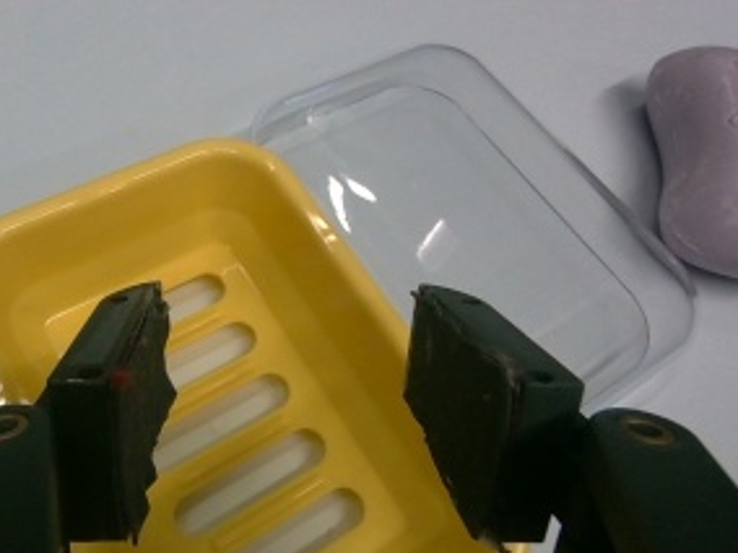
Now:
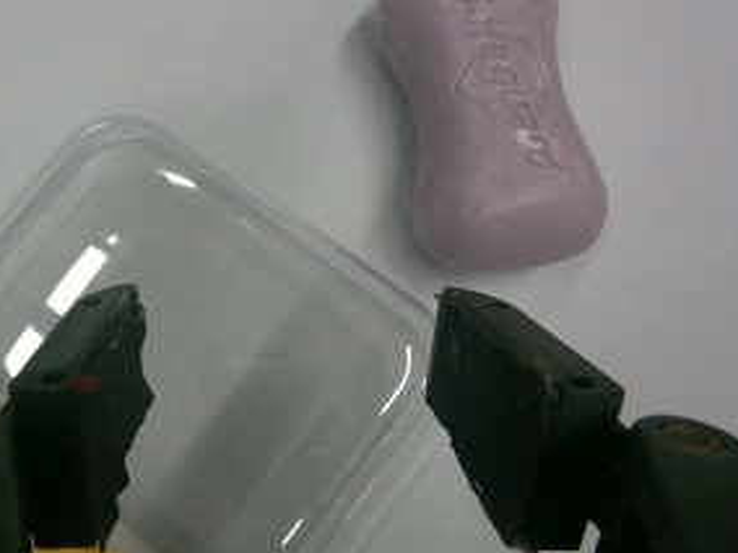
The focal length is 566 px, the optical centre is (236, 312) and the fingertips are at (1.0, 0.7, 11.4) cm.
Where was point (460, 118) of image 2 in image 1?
[730, 139]
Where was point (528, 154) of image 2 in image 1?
out of view
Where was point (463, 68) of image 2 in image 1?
[736, 111]
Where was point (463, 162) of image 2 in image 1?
[730, 167]
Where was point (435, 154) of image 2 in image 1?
[699, 161]
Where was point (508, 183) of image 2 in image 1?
out of view
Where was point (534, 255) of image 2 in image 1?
out of view
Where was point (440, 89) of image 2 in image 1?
[712, 120]
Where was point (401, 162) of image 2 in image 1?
[648, 178]
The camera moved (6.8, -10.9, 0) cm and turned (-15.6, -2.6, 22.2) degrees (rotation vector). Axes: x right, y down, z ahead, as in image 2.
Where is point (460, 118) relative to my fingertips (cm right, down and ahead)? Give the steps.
In image 1: (730, 139)
Lens distortion: small
Corrected for the turn = (730, 139) rotated by (15.6, 2.6, -22.2) degrees = (719, -297)
Parallax in y = -297 - 118 = -415 px
Pixels from centre = -297 - 312 = -609 px
Depth = (focal length * move down - pixels from centre * move ahead) / parallax = (566 * (-10.9) - (-609) * 0) / (-415) = (-6169.4 - 0) / (-415) = -6169.4 / (-415) = 14.9 cm
Right of the camera = (x - centre x) * depth / focal length = (460 - 236) * 14.9 / 566 = 5.9 cm
Down from the camera = (y - centre y) * depth / focal length = (118 - 312) * 14.9 / 566 = -5.1 cm
Offset = (right, down, depth) - fingertips = (5.9, -5.1, 14.9) - (1.0, 0.7, 11.4) = (4.9, -5.8, 3.5) cm
Between the fingers? no
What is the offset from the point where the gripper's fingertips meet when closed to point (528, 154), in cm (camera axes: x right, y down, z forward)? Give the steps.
In image 1: out of view, so can't triangulate
Estimated depth: about 14.2 cm
Right of the camera = (x - centre x) * depth / focal length = (528 - 236) * 14.2 / 566 = 7.3 cm
Down from the camera = (y - centre y) * depth / focal length = (154 - 312) * 14.2 / 566 = -4.0 cm
Offset = (right, down, depth) - fingertips = (7.3, -4.0, 14.2) - (1.0, 0.7, 11.4) = (6.3, -4.7, 2.8) cm
Between the fingers? no
